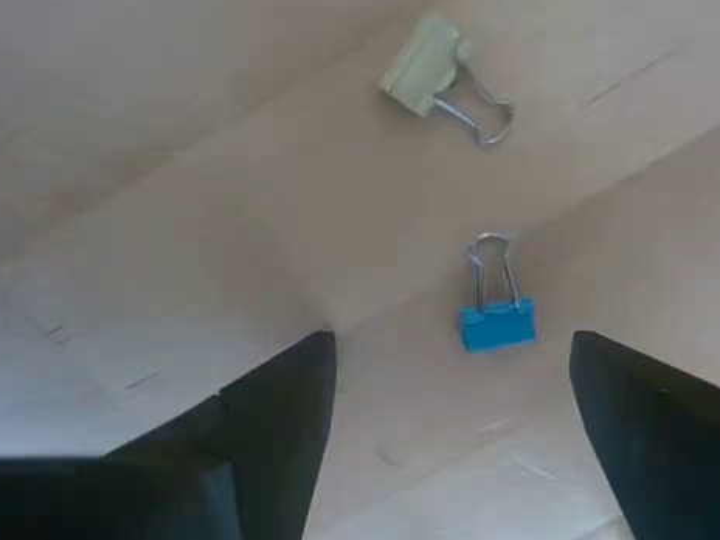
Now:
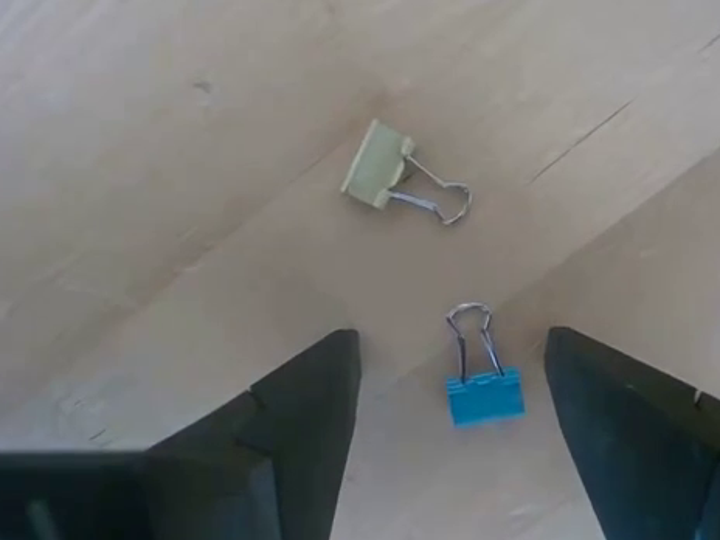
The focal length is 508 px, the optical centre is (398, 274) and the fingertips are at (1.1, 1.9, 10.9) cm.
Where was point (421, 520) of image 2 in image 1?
[408, 432]
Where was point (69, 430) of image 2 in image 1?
[21, 321]
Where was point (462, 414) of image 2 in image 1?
[475, 342]
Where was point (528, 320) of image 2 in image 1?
[541, 254]
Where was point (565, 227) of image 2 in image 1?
[597, 164]
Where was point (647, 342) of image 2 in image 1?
[637, 289]
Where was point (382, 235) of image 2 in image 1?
[411, 146]
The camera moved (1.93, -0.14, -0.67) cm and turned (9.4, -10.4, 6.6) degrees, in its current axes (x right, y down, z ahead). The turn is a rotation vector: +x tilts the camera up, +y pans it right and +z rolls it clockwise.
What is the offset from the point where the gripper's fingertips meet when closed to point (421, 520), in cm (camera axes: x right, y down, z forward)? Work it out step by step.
Match in image 1: (408, 432)
Lens distortion: small
Corrected for the turn = (408, 432) rotated by (-9.4, 10.4, -6.6) degrees = (531, 527)
Disparity in x = 531 - 421 = 110 px
Pixels from centre = 531 - 398 = 133 px
Depth = (focal length × move right - pixels from centre × move ahead) / disparity = (508 × 1.93 - 133 × (-0.67)) / 110 = (980.44 - (-89.11)) / 110 = 1069.55 / 110 = 9.7 cm
Right of the camera = (x - centre x) × depth / focal length = (421 - 398) × 9.7 / 508 = 0.4 cm
Down from the camera = (y - centre y) × depth / focal length = (520 - 274) × 9.7 / 508 = 4.7 cm
Offset = (right, down, depth) - fingertips = (0.4, 4.7, 9.7) - (1.1, 1.9, 10.9) = (-0.7, 2.8, -1.2) cm
If I closed now, would that point be between the fingertips? no
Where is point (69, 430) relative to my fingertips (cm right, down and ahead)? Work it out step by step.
Match in image 1: (21, 321)
Lens distortion: small
Corrected for the turn = (21, 321) rotated by (-9.4, 10.4, -6.6) degrees = (150, 433)
Disparity in x = 150 - 69 = 81 px
Pixels from centre = 150 - 398 = -248 px
Depth = (focal length × move right - pixels from centre × move ahead) / disparity = (508 × 1.93 - (-248) × (-0.67)) / 81 = (980.44 - 166.16) / 81 = 814.28 / 81 = 10.1 cm
Right of the camera = (x - centre x) × depth / focal length = (69 - 398) × 10.1 / 508 = -6.5 cm
Down from the camera = (y - centre y) × depth / focal length = (430 - 274) × 10.1 / 508 = 3.1 cm
Offset = (right, down, depth) - fingertips = (-6.5, 3.1, 10.1) - (1.1, 1.9, 10.9) = (-7.6, 1.2, -0.8) cm
If I closed now, would that point be between the fingertips? no
